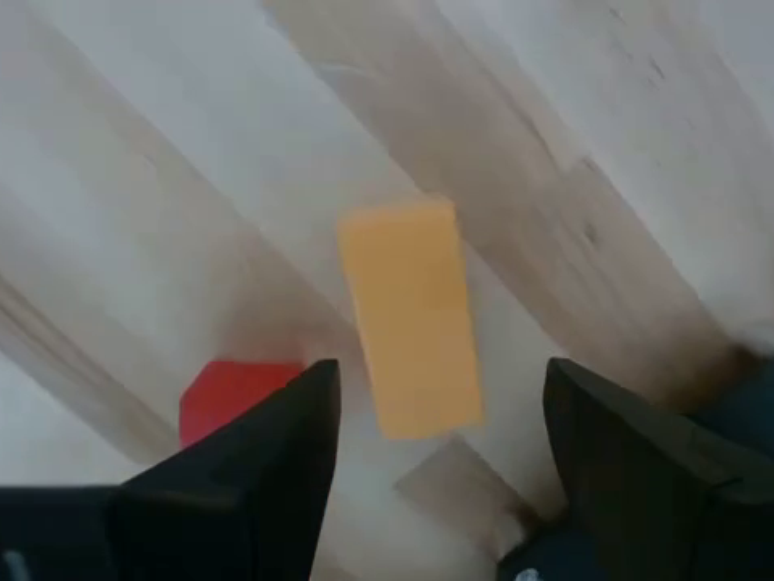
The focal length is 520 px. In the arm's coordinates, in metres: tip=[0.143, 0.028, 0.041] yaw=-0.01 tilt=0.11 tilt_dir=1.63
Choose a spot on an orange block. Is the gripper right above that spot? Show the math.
Orange block: pixel (400, 239)
Going straight down, the gripper lands at: (433, 335)
Gap right in the picture ~ -0.009 m
Gap up in the picture ~ 0.025 m
Picture right, in the arm's axes = (cos(yaw), sin(yaw)) = (cos(-0.01), sin(-0.01)) = (1.000, -0.010)
Picture up, in the arm's axes = (-sin(yaw), cos(yaw)) = (0.010, 1.000)
Move = gap right * picture right + gap up * picture up = -0.009 * (1.000, -0.010) + 0.025 * (0.010, 1.000) = (-0.009, 0.025) m
Target = tip + move = (0.143, 0.028) + (-0.009, 0.025) = (0.134, 0.053) m
Length of the move = sqrt((-0.009)**2 + 0.025**2) = 0.027 m
Lined up (within 0.02 m)? 0.027 >= 0.02, so no
